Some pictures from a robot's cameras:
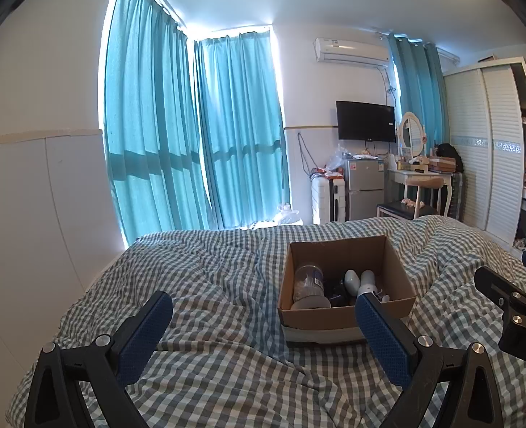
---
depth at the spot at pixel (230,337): 314 mm
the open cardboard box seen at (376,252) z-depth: 433 mm
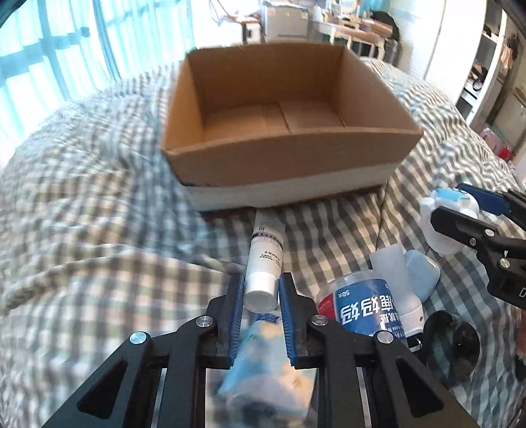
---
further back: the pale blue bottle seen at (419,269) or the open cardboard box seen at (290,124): the open cardboard box
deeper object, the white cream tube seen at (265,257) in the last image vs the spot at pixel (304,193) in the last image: the spot at pixel (304,193) in the last image
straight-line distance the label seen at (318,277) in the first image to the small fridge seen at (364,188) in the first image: 1830 mm
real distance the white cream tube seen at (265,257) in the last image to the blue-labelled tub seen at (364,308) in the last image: 74 mm
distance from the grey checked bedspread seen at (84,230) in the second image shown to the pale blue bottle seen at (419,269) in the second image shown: 307 mm
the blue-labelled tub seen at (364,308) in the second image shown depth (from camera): 121 mm
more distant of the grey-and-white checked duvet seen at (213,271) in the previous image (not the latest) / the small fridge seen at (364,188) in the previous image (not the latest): the small fridge
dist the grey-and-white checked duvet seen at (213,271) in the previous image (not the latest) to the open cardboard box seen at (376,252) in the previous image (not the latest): 399 mm
